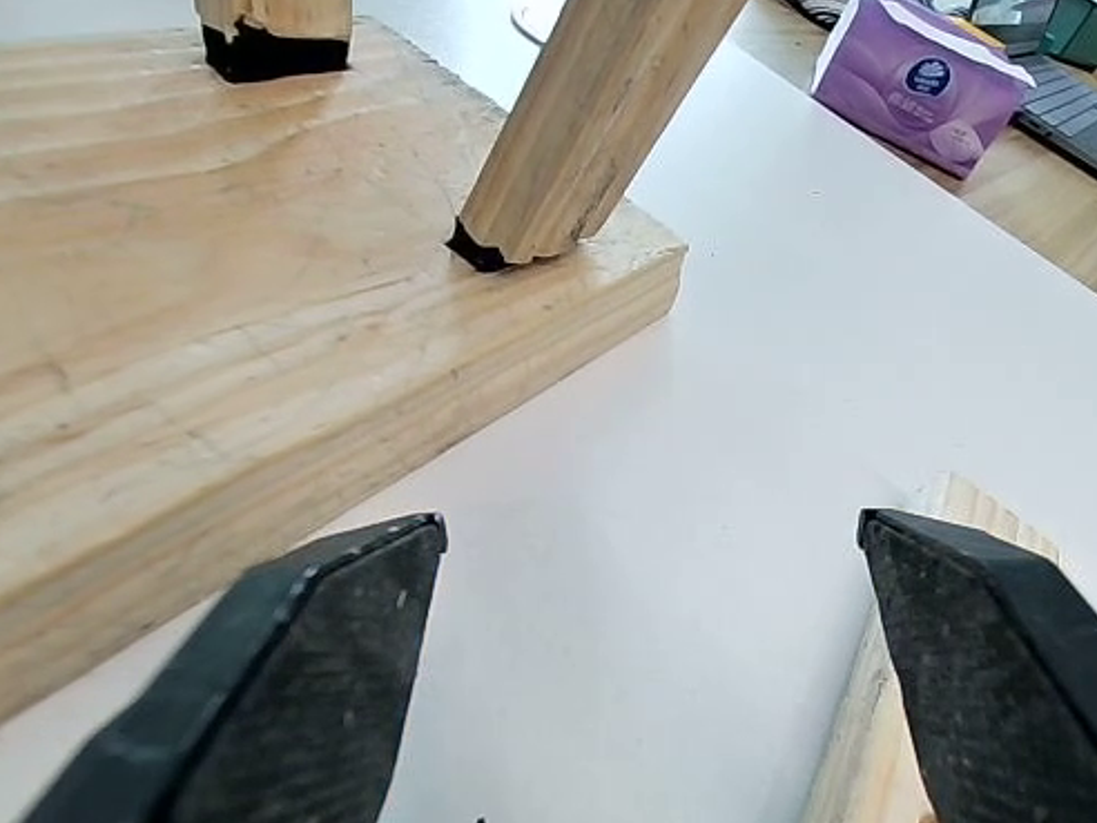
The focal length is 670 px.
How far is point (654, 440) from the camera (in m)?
0.185
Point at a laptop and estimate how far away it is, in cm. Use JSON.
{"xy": [1066, 114], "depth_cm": 66.4}
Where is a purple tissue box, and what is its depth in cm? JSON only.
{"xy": [904, 74], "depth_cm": 42.6}
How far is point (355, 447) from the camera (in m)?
0.130
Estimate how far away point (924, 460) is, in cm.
22.2
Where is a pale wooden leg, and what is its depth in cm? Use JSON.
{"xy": [641, 25], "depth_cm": 12.3}
